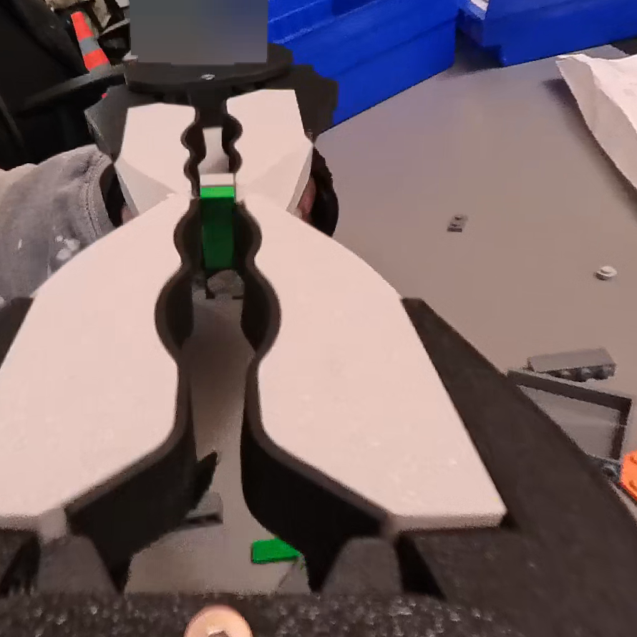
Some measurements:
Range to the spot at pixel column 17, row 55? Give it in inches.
approximately 41.6 in
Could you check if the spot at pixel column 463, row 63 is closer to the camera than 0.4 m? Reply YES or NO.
NO
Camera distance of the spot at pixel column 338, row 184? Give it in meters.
approximately 0.472 m
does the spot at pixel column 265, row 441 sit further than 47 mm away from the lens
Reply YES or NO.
YES
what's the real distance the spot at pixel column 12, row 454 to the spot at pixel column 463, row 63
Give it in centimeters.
approximately 67.0 cm
